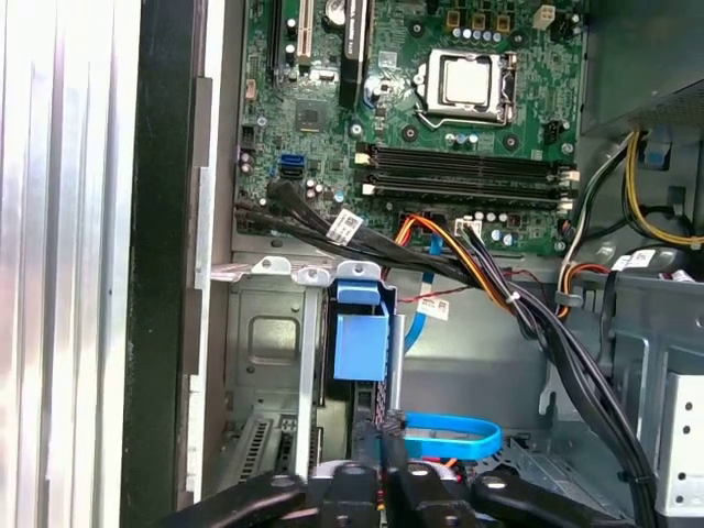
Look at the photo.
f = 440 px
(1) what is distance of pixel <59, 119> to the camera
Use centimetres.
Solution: Looks like 31.3 cm.
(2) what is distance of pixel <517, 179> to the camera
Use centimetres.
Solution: Looks like 31.2 cm.
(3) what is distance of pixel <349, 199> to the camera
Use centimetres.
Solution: Looks like 30.8 cm.
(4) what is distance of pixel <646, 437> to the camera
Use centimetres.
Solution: Looks like 23.6 cm.
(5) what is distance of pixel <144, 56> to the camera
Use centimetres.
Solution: Looks like 14.7 cm.
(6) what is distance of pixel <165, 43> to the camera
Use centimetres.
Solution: Looks like 14.8 cm.
